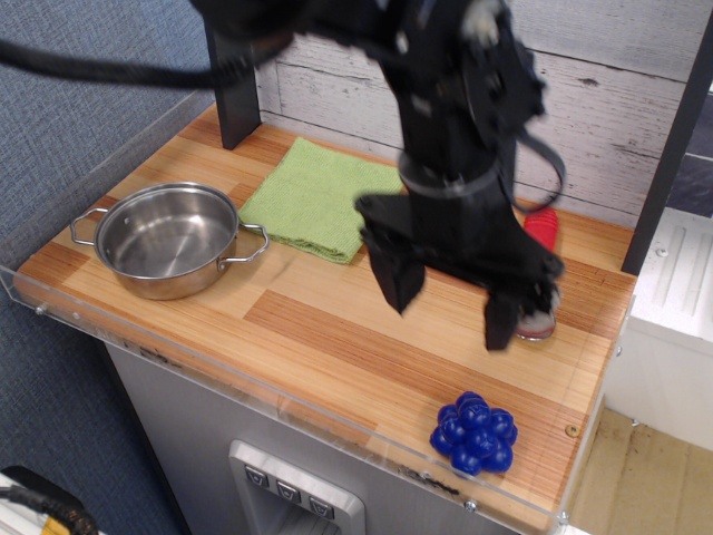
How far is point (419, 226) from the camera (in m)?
0.294
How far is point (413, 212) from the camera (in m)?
0.289
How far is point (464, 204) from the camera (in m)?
0.267
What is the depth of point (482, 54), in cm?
21.0
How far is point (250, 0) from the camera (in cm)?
14.7
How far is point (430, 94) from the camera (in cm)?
24.1
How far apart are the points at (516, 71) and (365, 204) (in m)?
0.111
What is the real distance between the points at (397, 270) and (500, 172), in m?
0.074
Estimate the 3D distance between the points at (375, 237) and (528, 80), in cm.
11.4
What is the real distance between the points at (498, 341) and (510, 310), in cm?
3.2
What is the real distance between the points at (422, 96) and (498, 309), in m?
0.107
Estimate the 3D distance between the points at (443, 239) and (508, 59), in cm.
8.9
